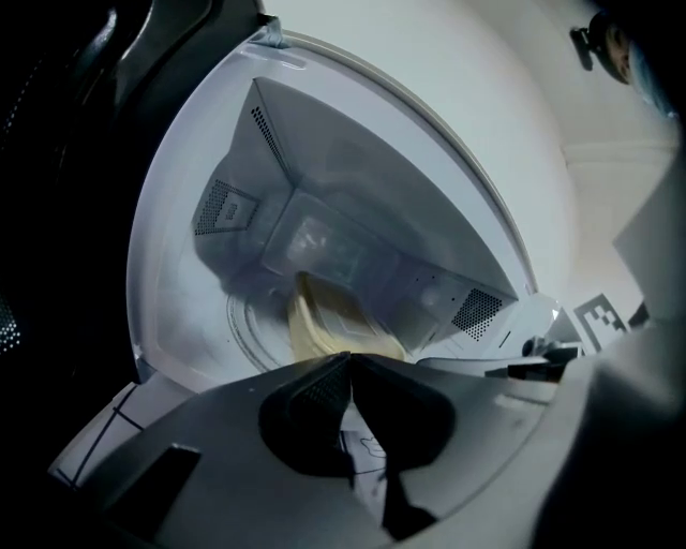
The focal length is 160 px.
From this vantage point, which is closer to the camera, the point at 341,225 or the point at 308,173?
the point at 308,173

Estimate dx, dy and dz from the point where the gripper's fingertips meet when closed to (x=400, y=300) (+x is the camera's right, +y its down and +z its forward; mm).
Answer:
(103, 0, 201)

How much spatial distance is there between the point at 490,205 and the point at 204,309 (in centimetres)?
24.6

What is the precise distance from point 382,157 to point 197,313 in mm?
182

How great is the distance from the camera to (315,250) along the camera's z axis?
34.0 cm

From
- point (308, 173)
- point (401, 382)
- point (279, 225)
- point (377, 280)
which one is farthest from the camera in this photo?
point (377, 280)

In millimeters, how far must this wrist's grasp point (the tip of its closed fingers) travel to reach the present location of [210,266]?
175

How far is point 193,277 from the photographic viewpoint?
12.2 centimetres

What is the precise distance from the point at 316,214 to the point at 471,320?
319mm

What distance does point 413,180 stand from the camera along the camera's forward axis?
0.266 ft

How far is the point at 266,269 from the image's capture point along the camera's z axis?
303 millimetres

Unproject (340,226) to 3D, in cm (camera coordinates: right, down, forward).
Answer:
(-0.9, -10.0, 33.6)

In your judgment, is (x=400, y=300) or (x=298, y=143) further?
(x=400, y=300)

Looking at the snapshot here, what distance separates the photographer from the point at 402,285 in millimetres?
326

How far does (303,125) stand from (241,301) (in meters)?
0.18

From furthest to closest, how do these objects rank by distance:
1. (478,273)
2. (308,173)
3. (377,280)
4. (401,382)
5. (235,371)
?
(377,280) > (308,173) > (478,273) > (235,371) > (401,382)

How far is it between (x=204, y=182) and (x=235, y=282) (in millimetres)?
159

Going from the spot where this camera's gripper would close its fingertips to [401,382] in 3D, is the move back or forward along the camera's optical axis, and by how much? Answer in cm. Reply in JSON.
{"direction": "back", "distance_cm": 4.8}

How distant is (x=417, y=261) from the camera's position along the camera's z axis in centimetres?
31.2

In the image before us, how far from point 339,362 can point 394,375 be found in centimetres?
3.4

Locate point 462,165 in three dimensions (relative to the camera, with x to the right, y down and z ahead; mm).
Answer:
(68, -63, 71)

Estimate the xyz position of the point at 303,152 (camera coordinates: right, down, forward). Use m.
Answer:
(-0.036, -0.106, 0.120)

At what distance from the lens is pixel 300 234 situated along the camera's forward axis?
32.5 centimetres

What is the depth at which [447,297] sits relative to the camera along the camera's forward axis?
21.7 cm

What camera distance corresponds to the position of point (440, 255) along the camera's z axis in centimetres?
19.8

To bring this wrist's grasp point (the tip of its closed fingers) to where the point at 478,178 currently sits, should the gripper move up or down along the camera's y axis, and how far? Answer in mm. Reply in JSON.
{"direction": "up", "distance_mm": 113}

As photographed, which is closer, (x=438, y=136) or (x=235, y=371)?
(x=438, y=136)
